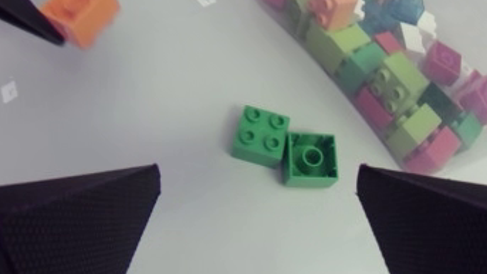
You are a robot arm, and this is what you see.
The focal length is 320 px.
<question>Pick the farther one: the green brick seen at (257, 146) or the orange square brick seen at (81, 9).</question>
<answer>the green brick</answer>
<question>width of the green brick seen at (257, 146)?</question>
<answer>~3.0 cm</answer>
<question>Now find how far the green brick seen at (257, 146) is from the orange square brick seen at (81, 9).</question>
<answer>~13.2 cm</answer>
